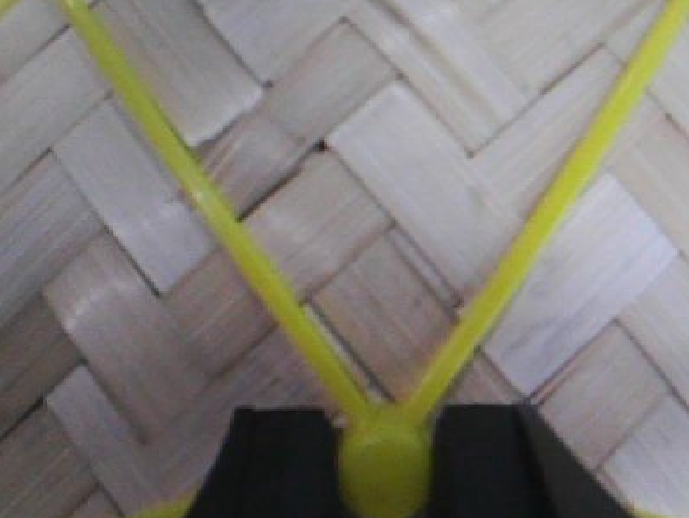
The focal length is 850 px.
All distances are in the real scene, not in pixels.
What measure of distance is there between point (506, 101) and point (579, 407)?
0.162 feet

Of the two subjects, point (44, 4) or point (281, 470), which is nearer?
point (281, 470)

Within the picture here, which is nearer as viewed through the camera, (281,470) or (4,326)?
(281,470)

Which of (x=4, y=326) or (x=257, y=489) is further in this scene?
(x=4, y=326)

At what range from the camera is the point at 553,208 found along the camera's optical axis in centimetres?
13.2

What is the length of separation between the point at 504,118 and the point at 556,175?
0.040 feet

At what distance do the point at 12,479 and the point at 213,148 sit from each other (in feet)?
0.201

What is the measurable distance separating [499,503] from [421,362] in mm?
35

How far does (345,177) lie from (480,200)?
21 millimetres

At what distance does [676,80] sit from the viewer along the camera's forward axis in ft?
0.459

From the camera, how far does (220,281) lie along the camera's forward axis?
13.2 cm

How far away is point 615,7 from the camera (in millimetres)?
141

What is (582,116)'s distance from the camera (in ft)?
0.445

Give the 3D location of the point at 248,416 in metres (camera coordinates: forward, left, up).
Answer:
(0.108, 0.012, -0.020)

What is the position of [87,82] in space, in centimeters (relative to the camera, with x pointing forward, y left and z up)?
(14.1, 4.2, 2.9)

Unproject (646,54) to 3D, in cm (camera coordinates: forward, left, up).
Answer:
(13.9, -5.0, 3.4)

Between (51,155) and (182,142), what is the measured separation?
22 mm

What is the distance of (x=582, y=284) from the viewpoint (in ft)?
0.432

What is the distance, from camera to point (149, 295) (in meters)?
0.134

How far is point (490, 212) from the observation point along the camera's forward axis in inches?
5.18

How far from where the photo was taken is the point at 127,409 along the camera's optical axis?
0.134m
